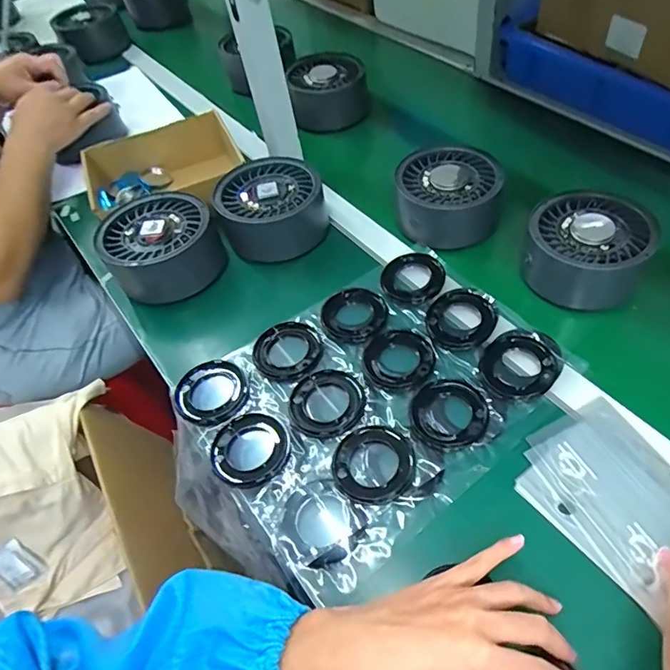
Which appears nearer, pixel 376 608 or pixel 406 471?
pixel 376 608

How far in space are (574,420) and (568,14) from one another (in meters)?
0.66

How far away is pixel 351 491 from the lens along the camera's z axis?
43.8 cm

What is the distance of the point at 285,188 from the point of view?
0.66 m

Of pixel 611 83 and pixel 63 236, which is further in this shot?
pixel 63 236

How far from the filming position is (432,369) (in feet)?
1.66

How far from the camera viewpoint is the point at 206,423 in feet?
1.65

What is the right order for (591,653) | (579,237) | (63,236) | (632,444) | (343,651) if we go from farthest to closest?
(63,236) > (579,237) > (632,444) > (591,653) > (343,651)

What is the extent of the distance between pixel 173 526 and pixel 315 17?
4.028 ft

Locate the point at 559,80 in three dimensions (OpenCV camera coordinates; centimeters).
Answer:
(36.9, -41.3, 78.2)

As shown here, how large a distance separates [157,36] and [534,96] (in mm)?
1067

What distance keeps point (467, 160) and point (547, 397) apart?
354mm

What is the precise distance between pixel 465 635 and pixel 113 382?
3.096 ft

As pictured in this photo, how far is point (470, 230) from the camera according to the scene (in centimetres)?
61.9

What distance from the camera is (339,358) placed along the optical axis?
21.08 inches

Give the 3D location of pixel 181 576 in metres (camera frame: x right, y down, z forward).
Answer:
(-0.119, 0.191, 0.378)

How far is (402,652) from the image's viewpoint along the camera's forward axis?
0.971 feet

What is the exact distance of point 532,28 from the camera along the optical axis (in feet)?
2.70

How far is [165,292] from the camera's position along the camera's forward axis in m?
0.63

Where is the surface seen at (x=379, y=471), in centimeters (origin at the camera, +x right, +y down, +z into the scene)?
(4.4, 13.0, 44.2)

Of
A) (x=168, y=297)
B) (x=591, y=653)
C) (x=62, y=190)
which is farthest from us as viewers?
(x=62, y=190)

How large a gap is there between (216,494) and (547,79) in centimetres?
81.3

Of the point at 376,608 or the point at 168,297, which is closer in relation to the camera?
the point at 376,608
